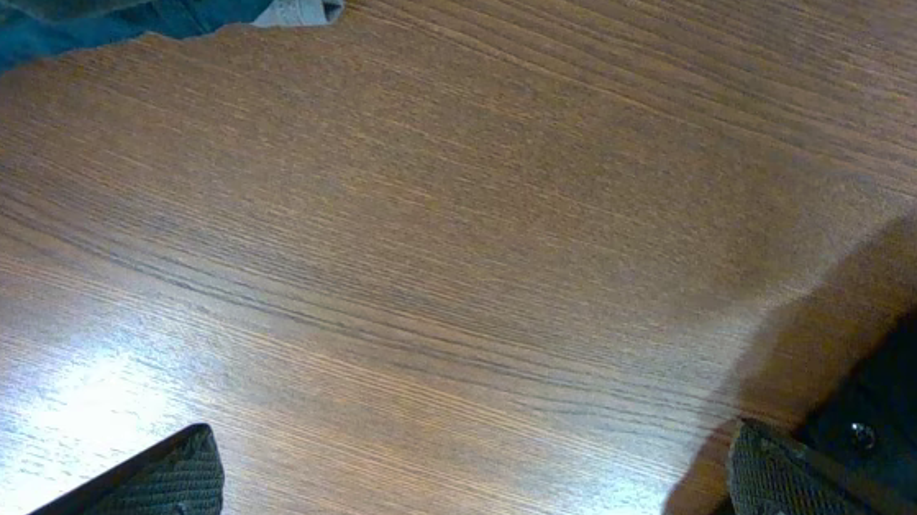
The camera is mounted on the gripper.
How far does the TCP still need to travel forward to reach the level of the dark fabric located at <194, 12> (centimetres)? Just the number.

15.9

How far left or right of the fingertips is the cloth located at <906, 425> (centimetres)? Just the number. Count right as positive.

20.2

how much left or right till im lined up with the dark fabric located at <194, 12>
Answer in centimetres. Just the number. Positive means right.

-11.2

Approach-axis distance from fingertips to the cloth located at <906, 425>, please. Answer in centimetres. Just the number.

11.9

